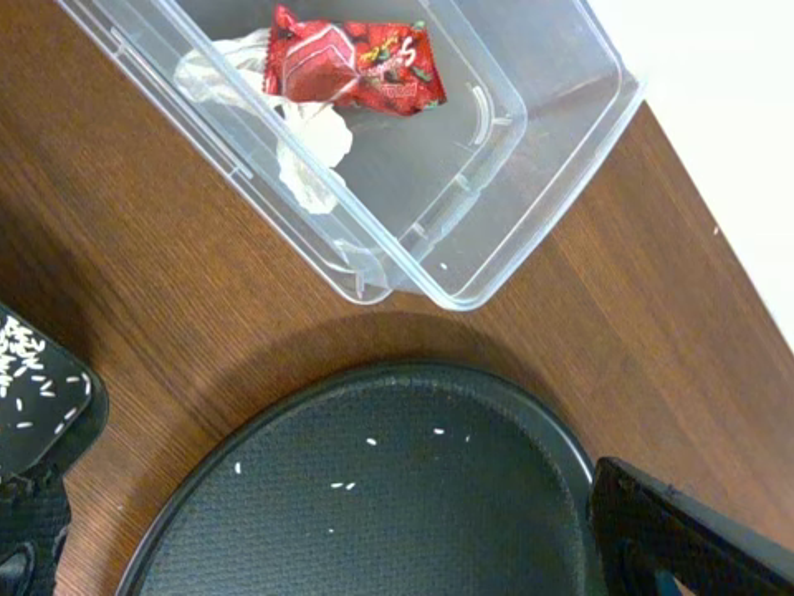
* **the black tray at <53, 447> L/R of the gripper:** Left
* **gripper line to the red wrapper, vertical (wrist cam):** Up by 5.8 centimetres
* **the red wrapper camera depth:** 29.8 centimetres
* **sideways offset of the red wrapper from fingertips:** Right by 0.8 centimetres
* **forward gap from fingertips along the approach axis to the black tray at <53, 447>:** 14.0 centimetres
